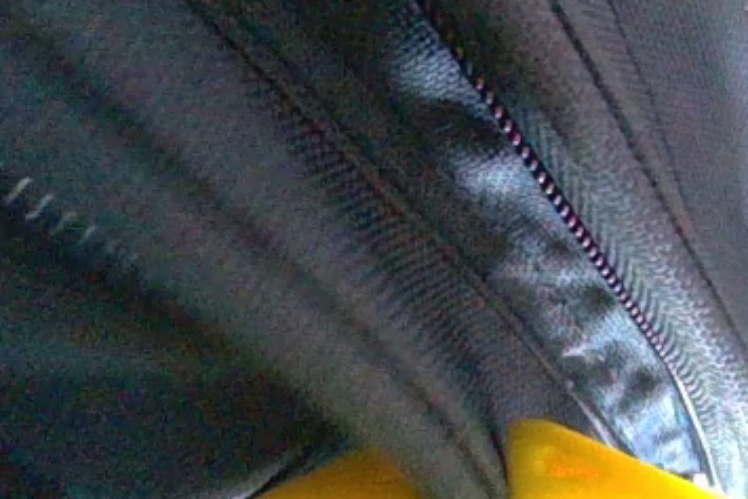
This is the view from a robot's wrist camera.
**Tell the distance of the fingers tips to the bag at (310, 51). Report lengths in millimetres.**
53 mm

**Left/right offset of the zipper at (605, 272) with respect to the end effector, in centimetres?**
right 1.3 cm

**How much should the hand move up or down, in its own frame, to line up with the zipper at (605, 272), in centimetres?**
up 2.1 cm

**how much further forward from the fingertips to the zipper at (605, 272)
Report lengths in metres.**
0.008 m

